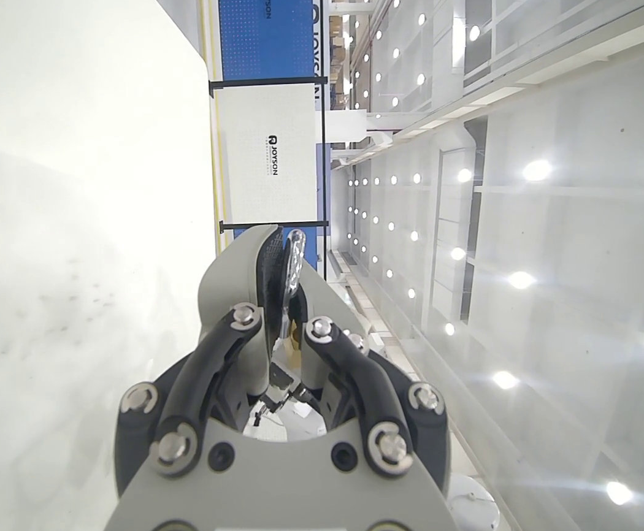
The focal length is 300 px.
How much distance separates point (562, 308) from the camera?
5869 mm

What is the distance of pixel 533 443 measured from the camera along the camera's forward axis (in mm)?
6215

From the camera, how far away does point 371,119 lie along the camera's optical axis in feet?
30.05

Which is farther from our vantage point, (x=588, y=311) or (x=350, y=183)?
(x=350, y=183)

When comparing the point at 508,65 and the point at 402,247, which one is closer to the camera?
the point at 508,65

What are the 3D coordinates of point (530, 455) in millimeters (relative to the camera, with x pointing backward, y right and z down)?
(-6236, 4296, 3902)

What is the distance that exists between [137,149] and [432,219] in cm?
935.5

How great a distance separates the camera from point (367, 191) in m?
11.19

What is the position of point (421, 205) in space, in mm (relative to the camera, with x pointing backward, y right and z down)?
(-9288, 3054, -1843)

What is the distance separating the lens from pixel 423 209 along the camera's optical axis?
925.0 cm

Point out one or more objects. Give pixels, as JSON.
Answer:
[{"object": "silver shackle", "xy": [295, 252]}]

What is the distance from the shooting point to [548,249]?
616.4 centimetres

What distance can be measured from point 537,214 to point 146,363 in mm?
7730

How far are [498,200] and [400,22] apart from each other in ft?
20.30

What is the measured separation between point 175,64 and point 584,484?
798.2cm

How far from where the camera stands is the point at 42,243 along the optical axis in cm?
18.6

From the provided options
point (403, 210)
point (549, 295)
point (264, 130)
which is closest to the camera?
point (264, 130)

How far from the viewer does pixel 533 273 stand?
643.6cm
